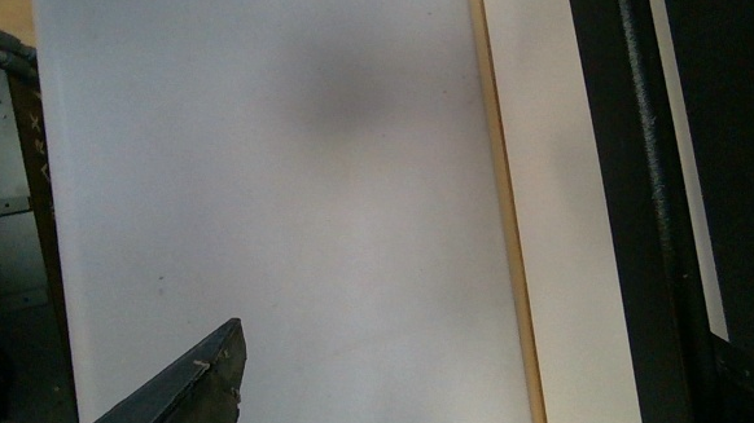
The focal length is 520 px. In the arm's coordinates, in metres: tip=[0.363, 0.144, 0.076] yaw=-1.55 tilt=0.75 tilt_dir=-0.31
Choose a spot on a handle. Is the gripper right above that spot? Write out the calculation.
Handle: at (613, 163)
Where the gripper would land: (334, 320)
Error right in the image: about 0.022 m
Error up in the image: about 0.031 m
Image right, in the arm's axes = (cos(yaw), sin(yaw)) = (cos(-1.55), sin(-1.55)) = (0.021, -1.000)
Image up, in the arm's axes = (-sin(yaw), cos(yaw)) = (1.000, 0.021)
Move = error right * image right + error up * image up = 0.022 * (0.021, -1.000) + 0.031 * (1.000, 0.021) = (0.031, -0.021) m
New position = tip + move = (0.363, 0.144) + (0.031, -0.021) = (0.394, 0.123) m
Distance to move = sqrt(0.031^2 + (-0.021)^2) = 0.037 m
Lined up (within 0.02 m)? 0.037 >= 0.02, so no
